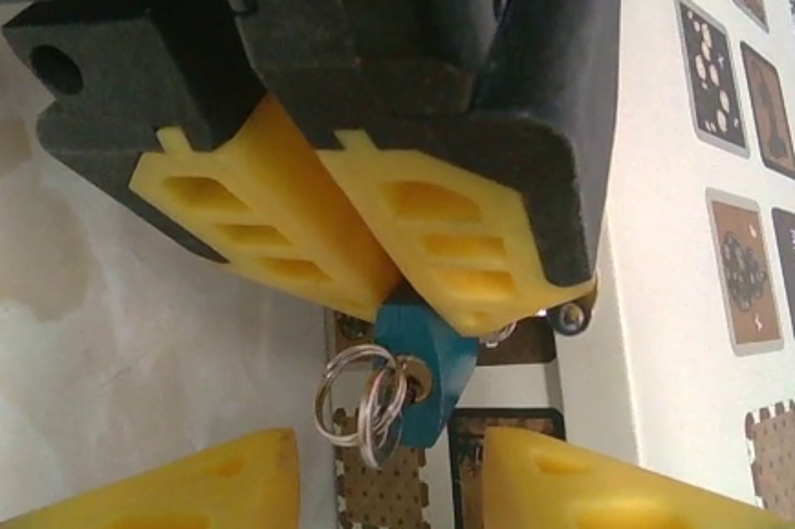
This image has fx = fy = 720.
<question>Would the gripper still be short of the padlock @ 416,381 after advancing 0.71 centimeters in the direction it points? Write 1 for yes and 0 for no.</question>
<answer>1</answer>
